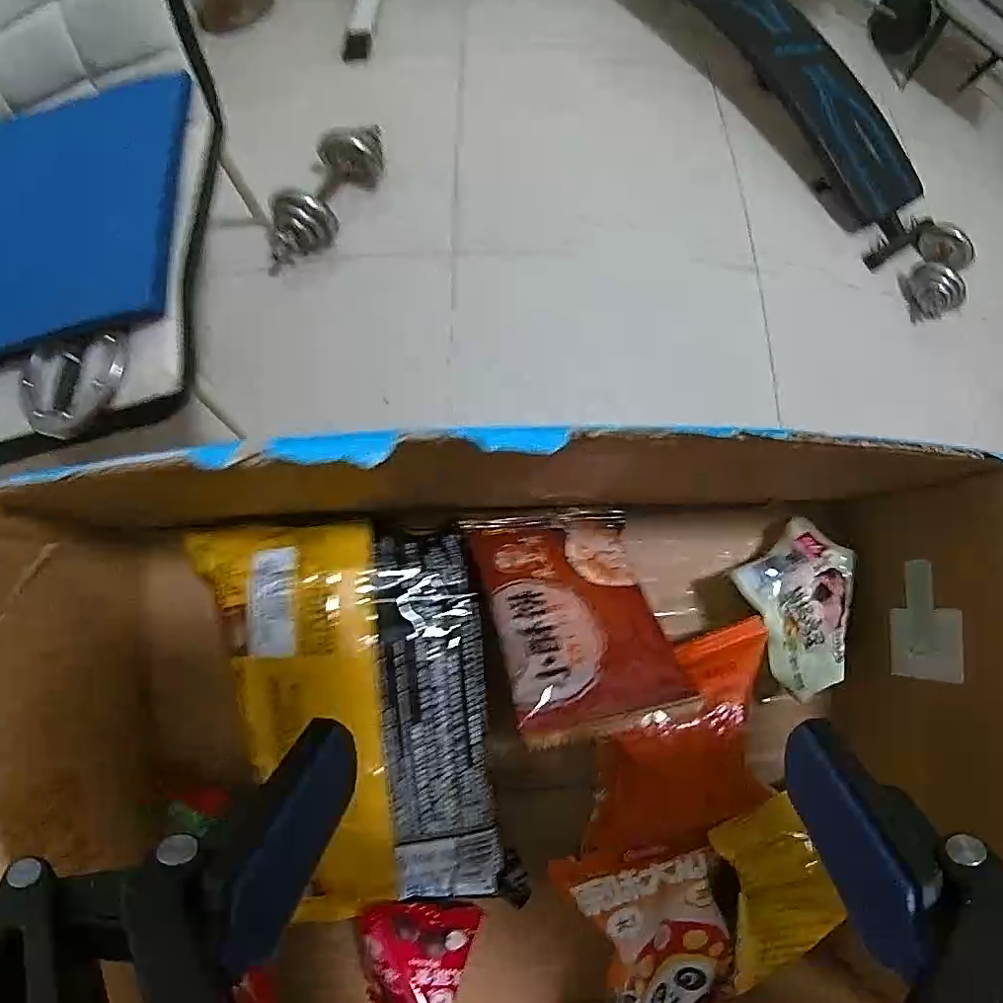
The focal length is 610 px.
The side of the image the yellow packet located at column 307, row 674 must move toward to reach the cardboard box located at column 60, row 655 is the left.
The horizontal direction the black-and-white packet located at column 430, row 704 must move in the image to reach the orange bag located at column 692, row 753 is right.
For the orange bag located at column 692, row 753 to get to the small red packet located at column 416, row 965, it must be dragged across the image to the left.
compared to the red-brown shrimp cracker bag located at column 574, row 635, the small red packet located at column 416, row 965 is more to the left in this shot.
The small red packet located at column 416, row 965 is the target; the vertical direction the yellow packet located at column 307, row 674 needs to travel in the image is down.
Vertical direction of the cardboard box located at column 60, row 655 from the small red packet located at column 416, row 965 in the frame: up
